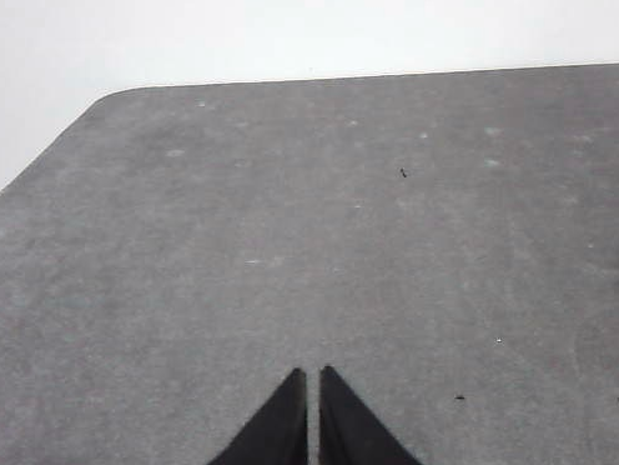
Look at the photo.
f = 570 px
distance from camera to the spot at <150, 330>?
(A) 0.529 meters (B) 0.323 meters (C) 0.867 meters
B
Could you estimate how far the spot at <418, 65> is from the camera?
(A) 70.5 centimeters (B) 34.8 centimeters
A
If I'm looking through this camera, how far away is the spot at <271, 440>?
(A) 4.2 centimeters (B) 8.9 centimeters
B
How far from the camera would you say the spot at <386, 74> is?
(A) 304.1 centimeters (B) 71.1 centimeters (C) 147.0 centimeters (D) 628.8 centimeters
B
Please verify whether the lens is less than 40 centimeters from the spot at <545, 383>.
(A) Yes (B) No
A
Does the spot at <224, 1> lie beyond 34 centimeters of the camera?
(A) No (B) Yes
B
